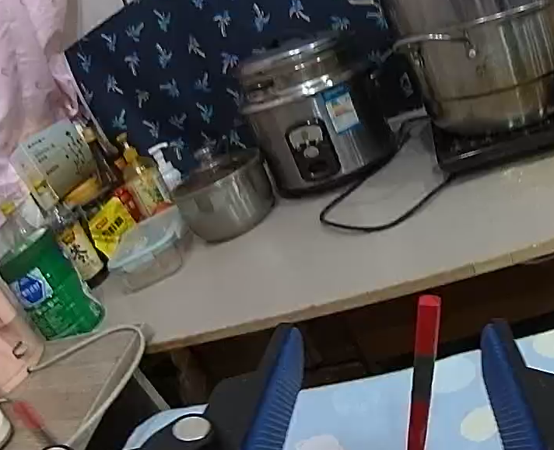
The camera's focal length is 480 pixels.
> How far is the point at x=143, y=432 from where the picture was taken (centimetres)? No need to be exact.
55 centimetres.
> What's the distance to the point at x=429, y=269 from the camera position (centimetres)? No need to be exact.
51 centimetres.
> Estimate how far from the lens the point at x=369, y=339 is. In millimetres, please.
683 millimetres.
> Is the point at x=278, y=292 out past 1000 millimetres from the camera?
No.
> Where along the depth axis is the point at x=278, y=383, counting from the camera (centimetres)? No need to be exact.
10 centimetres.
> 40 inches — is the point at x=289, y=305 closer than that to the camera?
Yes.
